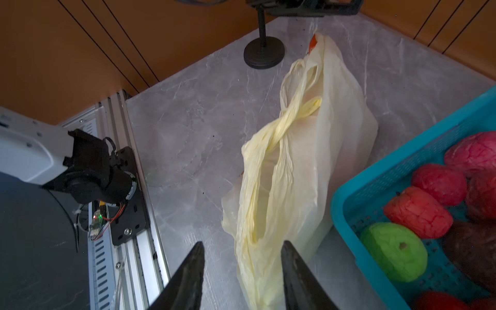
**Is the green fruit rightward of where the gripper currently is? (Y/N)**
Y

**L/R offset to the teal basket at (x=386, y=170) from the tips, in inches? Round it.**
right: 7in

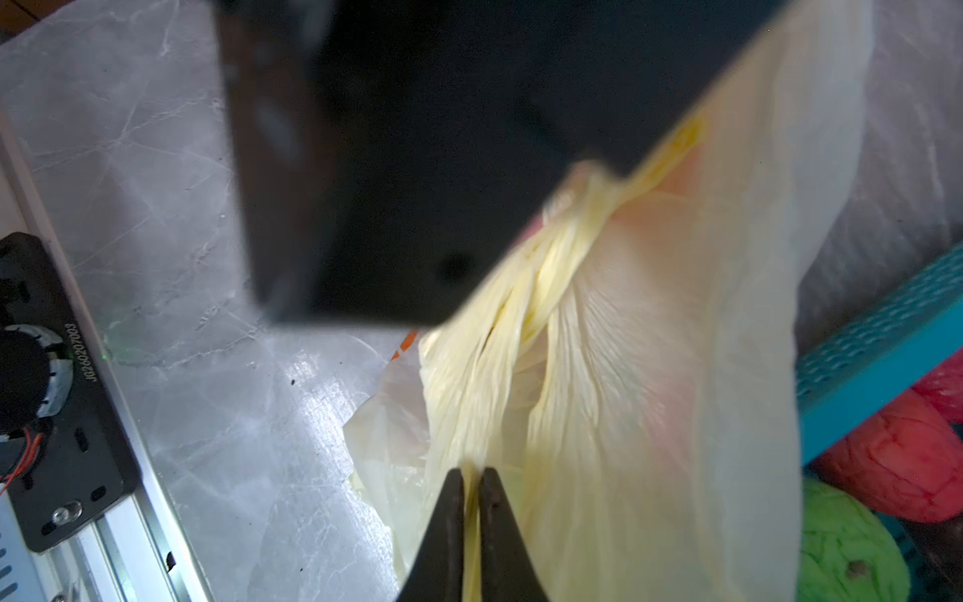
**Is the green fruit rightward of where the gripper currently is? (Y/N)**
Y

